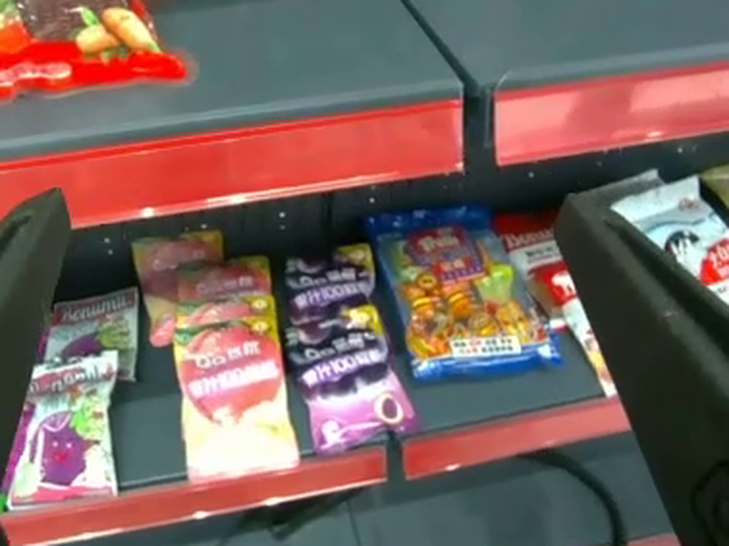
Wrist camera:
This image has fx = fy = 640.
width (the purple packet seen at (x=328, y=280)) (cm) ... 10.3
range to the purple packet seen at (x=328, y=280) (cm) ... 75.2
